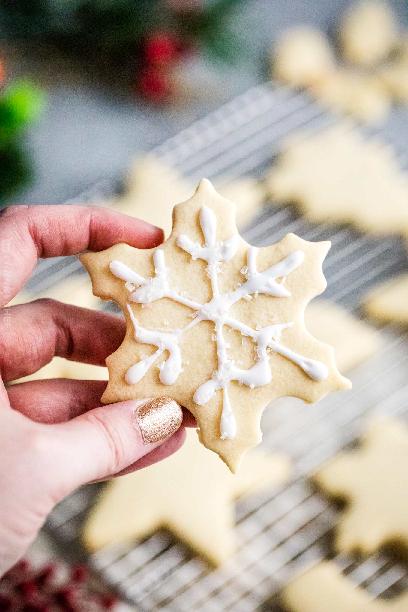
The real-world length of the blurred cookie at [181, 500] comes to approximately 82 mm.
